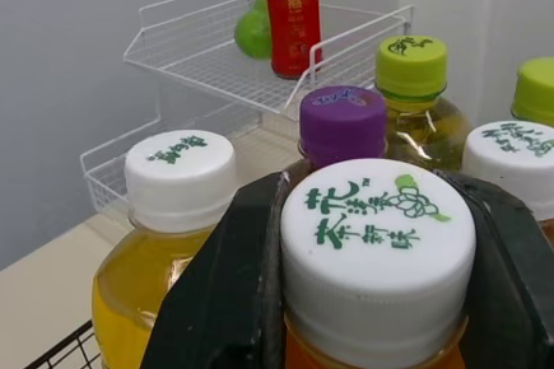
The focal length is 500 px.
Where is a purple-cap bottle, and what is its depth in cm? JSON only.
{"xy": [344, 118], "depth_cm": 14.8}
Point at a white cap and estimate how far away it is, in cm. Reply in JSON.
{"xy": [377, 233], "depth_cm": 7.4}
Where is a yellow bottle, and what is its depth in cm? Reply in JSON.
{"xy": [428, 130], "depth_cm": 21.4}
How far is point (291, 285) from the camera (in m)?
0.076
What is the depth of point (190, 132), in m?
0.145
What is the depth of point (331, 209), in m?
0.080
